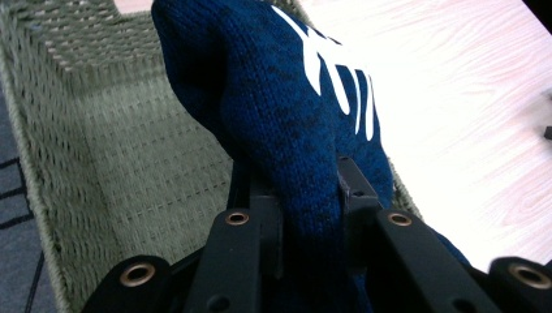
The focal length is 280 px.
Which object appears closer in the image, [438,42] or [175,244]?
[175,244]

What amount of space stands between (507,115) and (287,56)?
20.31 inches

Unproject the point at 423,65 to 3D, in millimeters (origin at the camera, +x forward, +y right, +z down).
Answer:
(446, 237, -143)

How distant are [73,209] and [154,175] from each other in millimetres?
96

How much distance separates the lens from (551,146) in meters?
0.444

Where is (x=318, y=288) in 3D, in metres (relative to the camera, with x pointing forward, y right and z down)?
(0.083, 0.013, 0.039)

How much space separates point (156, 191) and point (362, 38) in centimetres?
37.2

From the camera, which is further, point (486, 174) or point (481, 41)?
point (481, 41)

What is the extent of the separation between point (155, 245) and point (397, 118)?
0.353m

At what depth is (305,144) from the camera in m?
0.080

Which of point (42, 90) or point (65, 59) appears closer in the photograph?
point (42, 90)

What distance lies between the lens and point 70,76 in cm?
32.6

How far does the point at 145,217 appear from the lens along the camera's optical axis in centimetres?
29.7

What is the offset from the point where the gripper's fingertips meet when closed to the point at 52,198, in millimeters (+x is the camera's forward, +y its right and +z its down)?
(86, -169, 24)

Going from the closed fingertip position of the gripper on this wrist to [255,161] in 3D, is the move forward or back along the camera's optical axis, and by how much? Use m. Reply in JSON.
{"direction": "back", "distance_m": 0.028}

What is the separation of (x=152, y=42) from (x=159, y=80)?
0.045m

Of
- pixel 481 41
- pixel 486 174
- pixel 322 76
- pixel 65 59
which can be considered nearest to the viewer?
pixel 322 76

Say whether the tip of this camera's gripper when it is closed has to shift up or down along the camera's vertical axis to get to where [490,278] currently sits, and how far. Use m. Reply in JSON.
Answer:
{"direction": "down", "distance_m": 0.019}

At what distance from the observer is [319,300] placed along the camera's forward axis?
0.278ft

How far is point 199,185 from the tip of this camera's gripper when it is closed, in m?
0.228

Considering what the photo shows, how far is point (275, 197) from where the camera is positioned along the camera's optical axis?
0.270ft

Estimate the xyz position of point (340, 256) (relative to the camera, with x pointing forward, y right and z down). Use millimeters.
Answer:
(81, 19, 29)

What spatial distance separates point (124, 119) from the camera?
32.7 centimetres

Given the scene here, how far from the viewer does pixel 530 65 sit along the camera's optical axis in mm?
496

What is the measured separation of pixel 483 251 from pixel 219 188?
35.0 cm

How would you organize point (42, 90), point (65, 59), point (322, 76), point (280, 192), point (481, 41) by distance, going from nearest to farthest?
point (280, 192), point (322, 76), point (42, 90), point (65, 59), point (481, 41)

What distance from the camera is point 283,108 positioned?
0.262 ft
